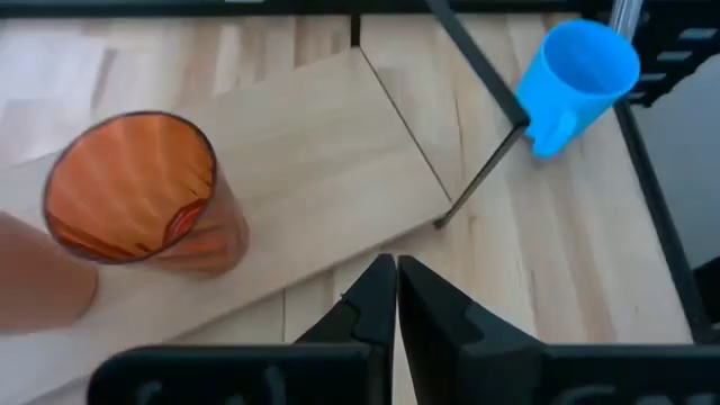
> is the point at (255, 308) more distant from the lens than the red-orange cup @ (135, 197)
yes
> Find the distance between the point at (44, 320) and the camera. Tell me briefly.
The point at (44, 320) is at a depth of 9.4 inches.
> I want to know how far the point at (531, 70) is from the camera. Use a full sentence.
Along the camera's viewing axis, the point at (531, 70) is 13.5 inches out.
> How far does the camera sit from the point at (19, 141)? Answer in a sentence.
The camera's distance to the point at (19, 141) comes out to 14.6 inches.
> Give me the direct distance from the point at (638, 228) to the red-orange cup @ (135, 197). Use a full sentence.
The actual distance between the point at (638, 228) and the red-orange cup @ (135, 197) is close to 17.3 inches.
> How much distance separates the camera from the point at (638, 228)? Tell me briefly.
The point at (638, 228) is at a depth of 14.1 inches.
